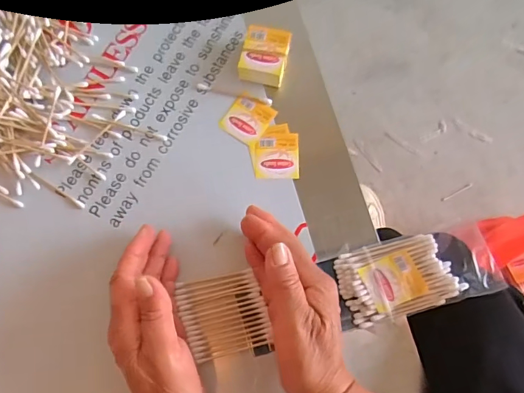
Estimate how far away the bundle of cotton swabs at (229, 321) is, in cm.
34.7
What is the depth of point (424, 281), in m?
0.325
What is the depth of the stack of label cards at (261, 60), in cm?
38.4
